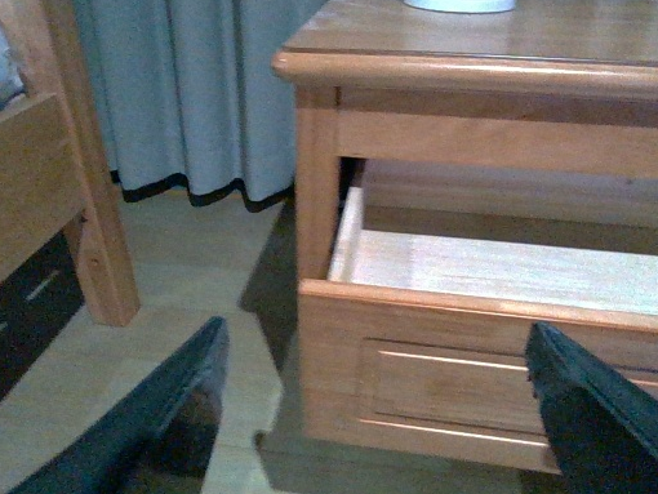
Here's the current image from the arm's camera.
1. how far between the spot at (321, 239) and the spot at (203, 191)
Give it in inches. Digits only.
28.0
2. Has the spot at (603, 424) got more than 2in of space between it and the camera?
Yes
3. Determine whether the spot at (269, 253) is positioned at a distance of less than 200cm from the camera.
Yes
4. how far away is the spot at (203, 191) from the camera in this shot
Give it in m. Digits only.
1.153
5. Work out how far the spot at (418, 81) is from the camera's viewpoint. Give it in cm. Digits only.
40.1
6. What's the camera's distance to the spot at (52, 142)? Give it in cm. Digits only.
63.7
